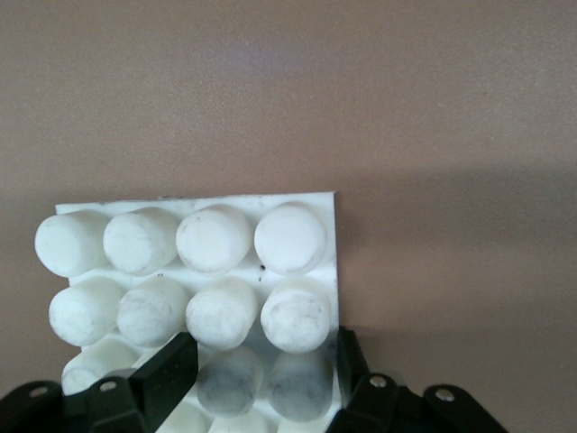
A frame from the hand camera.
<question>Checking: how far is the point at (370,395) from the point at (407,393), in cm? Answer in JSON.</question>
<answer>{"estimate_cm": 1.7}</answer>
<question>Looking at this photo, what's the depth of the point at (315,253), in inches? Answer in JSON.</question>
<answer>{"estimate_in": 5.1}</answer>
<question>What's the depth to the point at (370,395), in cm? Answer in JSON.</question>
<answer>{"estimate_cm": 10.5}</answer>
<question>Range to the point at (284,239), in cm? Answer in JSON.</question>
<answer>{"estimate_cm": 12.7}</answer>
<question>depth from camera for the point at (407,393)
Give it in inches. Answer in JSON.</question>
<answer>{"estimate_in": 4.5}</answer>
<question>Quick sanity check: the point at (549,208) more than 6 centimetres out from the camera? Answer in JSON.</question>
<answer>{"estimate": true}</answer>
